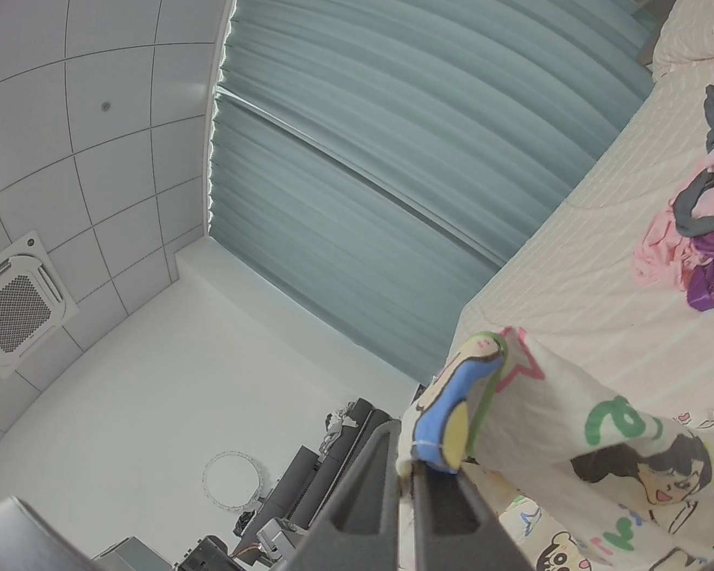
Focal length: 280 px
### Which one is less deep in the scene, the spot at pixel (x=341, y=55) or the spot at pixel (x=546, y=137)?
spot at pixel (x=546, y=137)

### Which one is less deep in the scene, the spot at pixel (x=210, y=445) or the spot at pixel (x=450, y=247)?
spot at pixel (x=450, y=247)

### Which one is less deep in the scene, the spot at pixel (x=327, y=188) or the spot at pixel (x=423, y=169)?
spot at pixel (x=423, y=169)

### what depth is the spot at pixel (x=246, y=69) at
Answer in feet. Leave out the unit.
5.7

